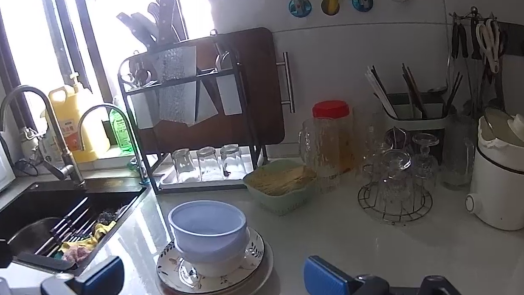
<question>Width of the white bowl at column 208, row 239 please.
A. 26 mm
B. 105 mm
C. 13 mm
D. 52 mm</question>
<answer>B</answer>
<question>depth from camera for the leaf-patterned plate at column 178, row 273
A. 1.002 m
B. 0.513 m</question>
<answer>B</answer>
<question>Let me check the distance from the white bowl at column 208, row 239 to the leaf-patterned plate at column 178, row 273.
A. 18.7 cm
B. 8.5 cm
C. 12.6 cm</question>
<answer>C</answer>
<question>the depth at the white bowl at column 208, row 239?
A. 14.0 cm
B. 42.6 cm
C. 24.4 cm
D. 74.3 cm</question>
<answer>B</answer>
